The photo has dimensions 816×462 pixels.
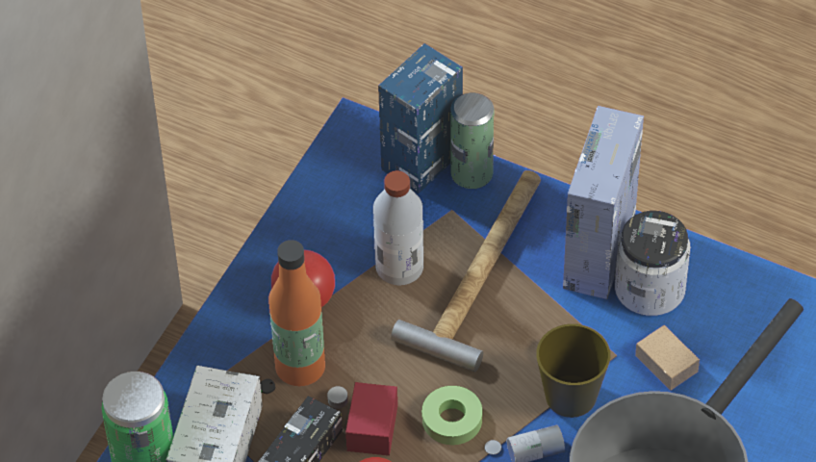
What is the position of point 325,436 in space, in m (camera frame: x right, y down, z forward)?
(-0.096, 0.239, 3.162)

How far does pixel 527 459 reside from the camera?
10.371ft

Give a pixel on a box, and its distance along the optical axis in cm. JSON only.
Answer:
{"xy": [601, 200], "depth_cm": 316.8}

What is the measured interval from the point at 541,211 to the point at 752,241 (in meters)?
0.875

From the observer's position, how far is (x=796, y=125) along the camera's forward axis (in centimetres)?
433.1

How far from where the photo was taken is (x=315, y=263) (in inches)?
128.72

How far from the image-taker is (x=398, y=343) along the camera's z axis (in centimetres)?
327.2

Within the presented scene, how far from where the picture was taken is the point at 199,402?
3.157 metres

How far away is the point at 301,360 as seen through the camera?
3.203 meters

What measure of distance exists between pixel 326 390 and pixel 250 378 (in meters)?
0.110

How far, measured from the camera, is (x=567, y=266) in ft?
10.787

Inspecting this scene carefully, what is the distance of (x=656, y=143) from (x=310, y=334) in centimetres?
127.9

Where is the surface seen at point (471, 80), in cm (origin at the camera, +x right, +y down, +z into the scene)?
(10.2, -24.3, 439.9)

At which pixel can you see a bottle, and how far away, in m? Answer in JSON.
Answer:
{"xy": [296, 320], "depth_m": 3.136}

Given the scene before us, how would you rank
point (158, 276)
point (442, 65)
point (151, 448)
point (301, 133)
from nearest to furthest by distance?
point (151, 448), point (442, 65), point (158, 276), point (301, 133)

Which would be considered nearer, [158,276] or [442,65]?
[442,65]

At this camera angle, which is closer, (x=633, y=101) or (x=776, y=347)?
(x=776, y=347)

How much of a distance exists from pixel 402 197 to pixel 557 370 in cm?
27.5

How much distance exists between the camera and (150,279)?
13.069ft
